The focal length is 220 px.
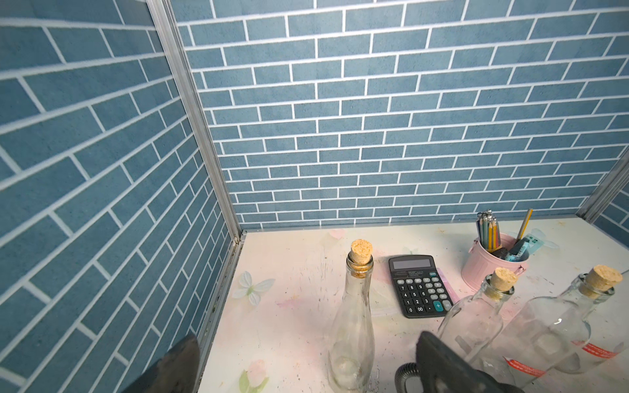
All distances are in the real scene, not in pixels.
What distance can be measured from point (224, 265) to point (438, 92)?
73.2 cm

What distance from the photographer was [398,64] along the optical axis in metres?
0.510

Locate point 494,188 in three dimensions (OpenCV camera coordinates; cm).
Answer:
(59.0, -6.5, 69.1)

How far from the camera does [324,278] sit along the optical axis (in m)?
0.606

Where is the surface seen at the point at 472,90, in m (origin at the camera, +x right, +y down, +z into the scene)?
(0.403, -0.274, 0.537)

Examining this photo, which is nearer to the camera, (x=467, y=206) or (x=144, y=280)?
(x=144, y=280)

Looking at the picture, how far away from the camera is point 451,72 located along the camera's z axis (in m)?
0.516

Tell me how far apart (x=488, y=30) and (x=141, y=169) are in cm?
75.0

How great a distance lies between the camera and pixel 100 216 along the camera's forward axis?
0.318m

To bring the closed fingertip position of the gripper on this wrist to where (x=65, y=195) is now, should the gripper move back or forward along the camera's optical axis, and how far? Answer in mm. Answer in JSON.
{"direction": "forward", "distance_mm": 180}

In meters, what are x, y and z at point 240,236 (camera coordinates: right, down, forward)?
(-0.242, 0.090, 0.798)

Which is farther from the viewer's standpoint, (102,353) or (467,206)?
(467,206)

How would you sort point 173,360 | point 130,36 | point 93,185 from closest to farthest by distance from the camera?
point 173,360, point 93,185, point 130,36

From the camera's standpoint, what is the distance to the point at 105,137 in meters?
0.330

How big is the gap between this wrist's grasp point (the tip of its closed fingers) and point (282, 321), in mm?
476

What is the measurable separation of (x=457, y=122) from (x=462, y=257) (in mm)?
350

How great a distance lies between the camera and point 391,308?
528 millimetres

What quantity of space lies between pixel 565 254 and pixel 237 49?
39.21 inches

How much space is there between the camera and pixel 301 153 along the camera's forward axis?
638 millimetres

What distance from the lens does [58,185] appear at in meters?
0.269

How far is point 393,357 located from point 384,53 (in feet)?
2.026

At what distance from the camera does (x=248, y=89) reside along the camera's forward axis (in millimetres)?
539

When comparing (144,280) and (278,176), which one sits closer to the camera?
(144,280)

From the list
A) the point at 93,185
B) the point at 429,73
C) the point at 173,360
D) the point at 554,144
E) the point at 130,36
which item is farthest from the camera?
the point at 554,144

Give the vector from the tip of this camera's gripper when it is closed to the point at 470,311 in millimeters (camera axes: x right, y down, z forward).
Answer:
(225, 79, 208)

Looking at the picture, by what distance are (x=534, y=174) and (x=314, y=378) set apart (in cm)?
81.6

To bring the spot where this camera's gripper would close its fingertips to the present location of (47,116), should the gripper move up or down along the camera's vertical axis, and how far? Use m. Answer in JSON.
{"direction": "up", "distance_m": 0.157}
